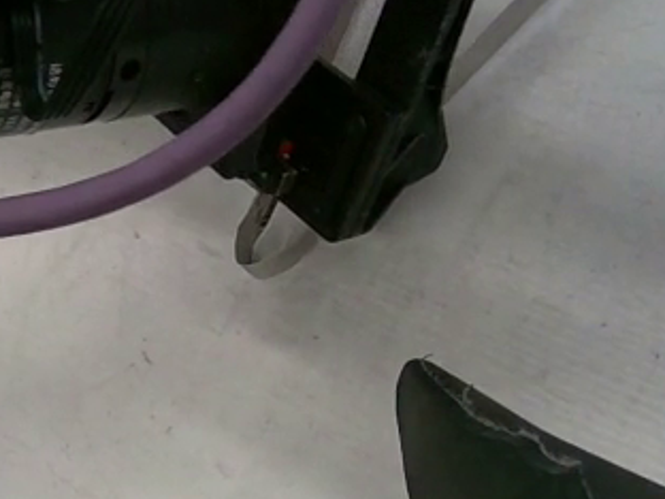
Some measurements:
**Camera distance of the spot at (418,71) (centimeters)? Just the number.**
24.9

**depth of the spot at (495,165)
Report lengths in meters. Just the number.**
0.346

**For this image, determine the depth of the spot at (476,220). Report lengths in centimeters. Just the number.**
34.1

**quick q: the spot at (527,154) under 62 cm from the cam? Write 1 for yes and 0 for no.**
1

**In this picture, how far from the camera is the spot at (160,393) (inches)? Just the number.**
13.6

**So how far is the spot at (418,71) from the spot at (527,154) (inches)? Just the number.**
4.3

